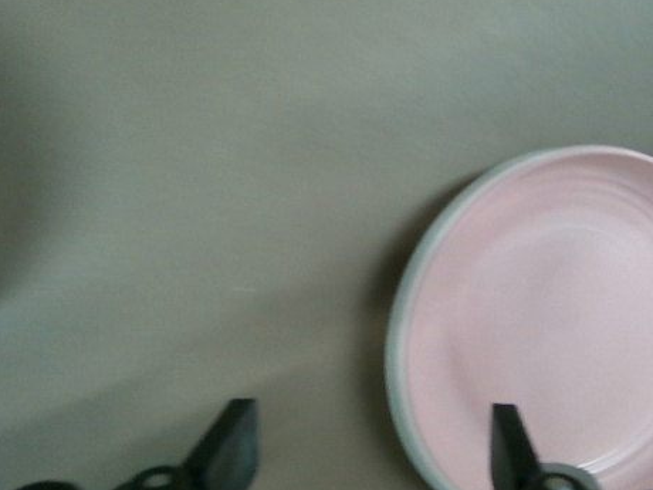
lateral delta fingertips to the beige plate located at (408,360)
Right by 10 mm.
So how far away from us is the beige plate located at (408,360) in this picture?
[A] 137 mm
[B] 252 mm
[B]
